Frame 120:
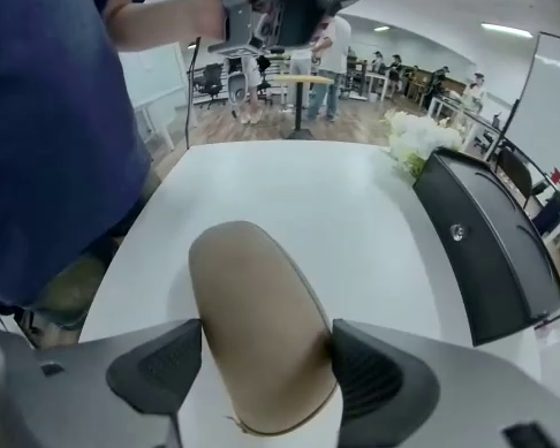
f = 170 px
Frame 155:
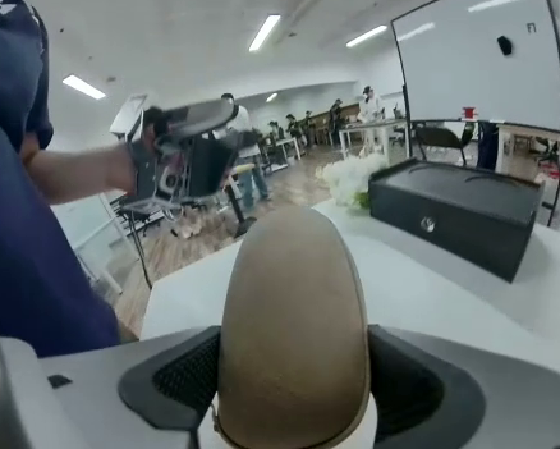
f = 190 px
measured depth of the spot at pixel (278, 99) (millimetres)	5229
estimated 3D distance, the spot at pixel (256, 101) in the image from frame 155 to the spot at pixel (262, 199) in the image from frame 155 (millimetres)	3522
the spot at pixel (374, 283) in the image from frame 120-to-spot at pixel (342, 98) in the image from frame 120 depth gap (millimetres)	4037
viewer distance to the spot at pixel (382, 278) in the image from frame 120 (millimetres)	160
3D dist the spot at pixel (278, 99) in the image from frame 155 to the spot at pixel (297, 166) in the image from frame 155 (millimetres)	2184
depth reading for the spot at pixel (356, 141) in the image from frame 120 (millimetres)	2360
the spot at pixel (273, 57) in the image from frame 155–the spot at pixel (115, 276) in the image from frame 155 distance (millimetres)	6113
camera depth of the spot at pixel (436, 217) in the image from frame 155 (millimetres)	202
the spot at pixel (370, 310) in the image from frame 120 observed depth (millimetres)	140
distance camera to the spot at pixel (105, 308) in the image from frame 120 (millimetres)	124
